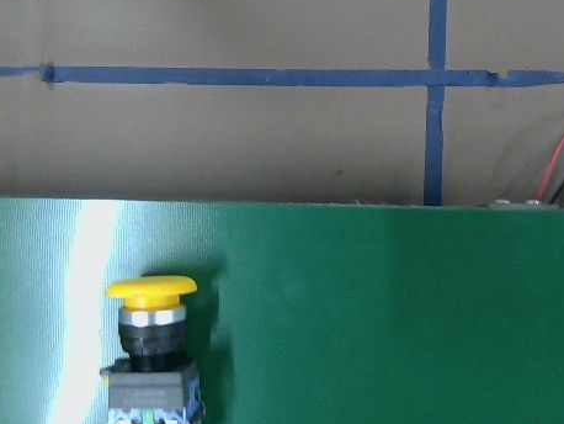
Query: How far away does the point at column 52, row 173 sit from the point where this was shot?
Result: 35.9 cm
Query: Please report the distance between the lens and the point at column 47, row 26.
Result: 36.8 cm
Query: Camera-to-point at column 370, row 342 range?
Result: 26.2 cm
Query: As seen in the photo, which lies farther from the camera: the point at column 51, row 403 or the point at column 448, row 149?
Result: The point at column 448, row 149
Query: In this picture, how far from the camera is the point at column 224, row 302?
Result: 27.1 cm
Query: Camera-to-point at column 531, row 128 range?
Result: 33.2 cm
